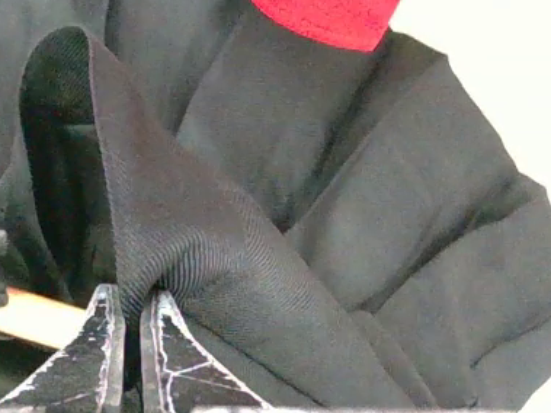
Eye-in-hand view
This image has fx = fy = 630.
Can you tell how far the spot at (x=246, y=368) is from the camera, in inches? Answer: 6.6in
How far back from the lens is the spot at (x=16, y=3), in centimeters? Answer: 32.3cm
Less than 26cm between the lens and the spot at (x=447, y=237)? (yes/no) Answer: no
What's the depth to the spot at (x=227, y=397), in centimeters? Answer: 8.1cm
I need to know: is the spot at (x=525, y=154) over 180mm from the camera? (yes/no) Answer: yes
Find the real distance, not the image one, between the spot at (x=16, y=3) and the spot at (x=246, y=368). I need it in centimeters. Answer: 25.5cm
